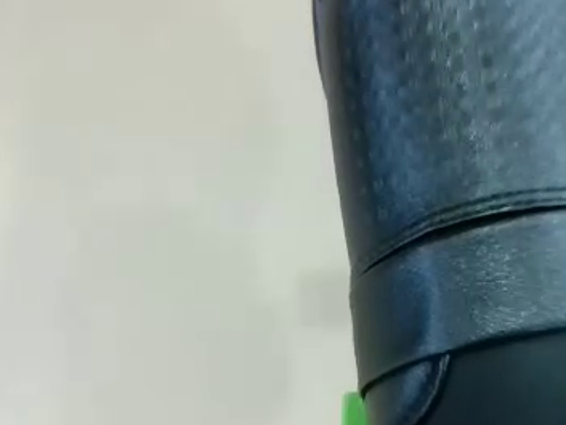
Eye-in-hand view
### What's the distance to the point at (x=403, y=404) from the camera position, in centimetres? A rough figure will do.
About 9cm.

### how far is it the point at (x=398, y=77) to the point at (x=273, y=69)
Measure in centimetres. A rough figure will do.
About 19cm.

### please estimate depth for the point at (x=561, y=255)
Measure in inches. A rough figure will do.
About 3in.

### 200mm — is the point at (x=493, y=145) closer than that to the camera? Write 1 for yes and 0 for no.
1

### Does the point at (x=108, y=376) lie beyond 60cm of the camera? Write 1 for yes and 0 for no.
0

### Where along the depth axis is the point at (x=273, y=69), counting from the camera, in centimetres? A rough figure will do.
About 28cm.

